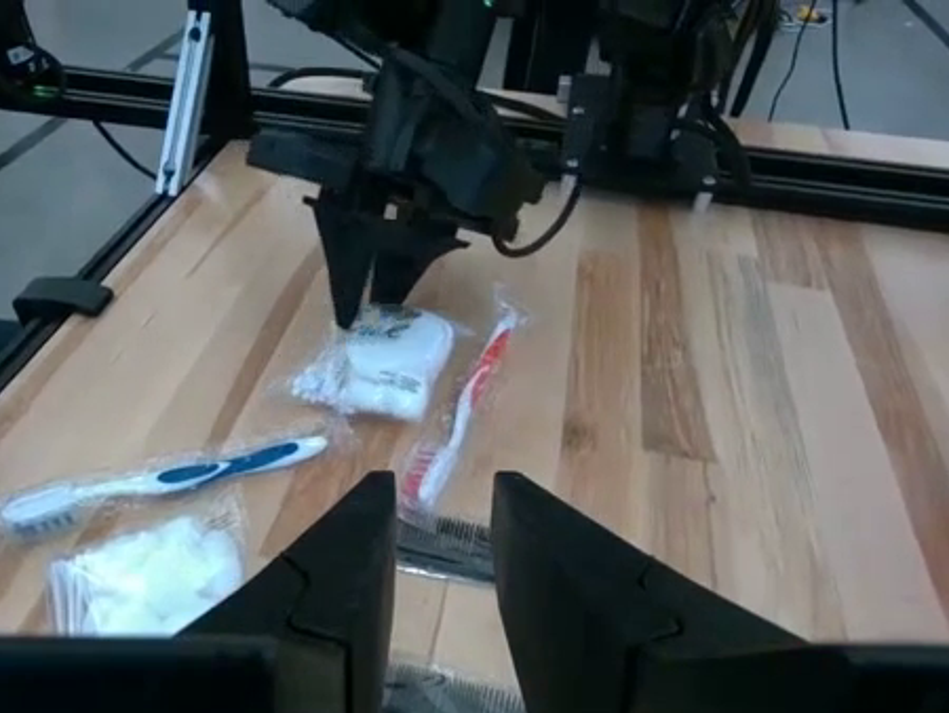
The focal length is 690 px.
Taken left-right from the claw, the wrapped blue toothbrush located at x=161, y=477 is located twelve centimetres left.
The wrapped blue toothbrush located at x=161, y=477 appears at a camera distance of thirty-four centimetres.
